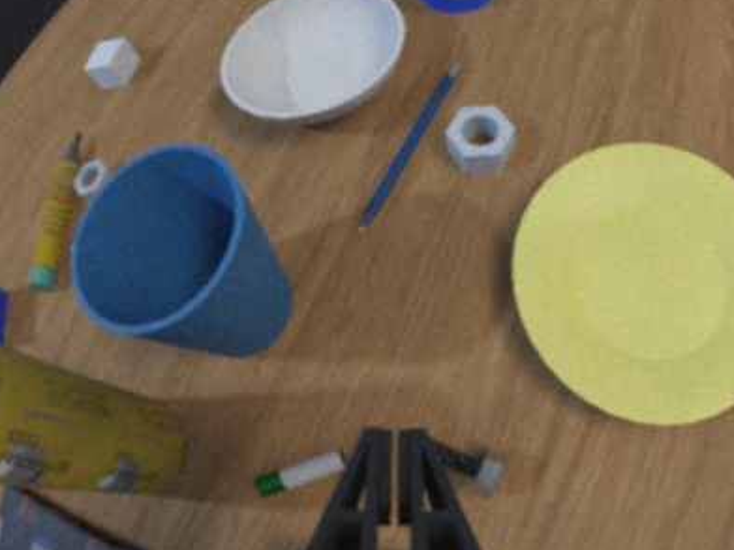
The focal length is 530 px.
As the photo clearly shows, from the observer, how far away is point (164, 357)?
0.280 meters

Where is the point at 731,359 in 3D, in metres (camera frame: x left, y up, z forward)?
(-0.167, -0.040, 0.204)

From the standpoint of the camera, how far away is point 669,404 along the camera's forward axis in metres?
0.203

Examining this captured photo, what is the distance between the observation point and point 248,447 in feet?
0.826

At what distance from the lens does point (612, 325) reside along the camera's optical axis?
231 millimetres

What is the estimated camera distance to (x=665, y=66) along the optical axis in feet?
0.921

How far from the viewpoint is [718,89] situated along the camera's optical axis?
267mm

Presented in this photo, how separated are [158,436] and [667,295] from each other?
0.253 m

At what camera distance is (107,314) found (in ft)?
0.657

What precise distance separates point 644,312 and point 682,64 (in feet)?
0.567

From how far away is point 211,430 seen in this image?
259 mm

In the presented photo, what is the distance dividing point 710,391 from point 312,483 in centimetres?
18.8

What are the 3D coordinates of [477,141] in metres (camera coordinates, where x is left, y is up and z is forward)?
(-0.062, 0.074, 0.288)

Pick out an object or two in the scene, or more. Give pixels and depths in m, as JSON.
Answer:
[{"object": "can", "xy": [38, 423], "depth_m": 0.159}, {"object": "bolt", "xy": [475, 468], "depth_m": 0.213}, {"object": "plate", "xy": [652, 284], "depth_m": 0.233}, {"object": "nut", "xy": [487, 126], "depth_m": 0.281}, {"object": "battery", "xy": [301, 473], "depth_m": 0.231}, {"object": "pen", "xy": [410, 145], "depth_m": 0.288}]
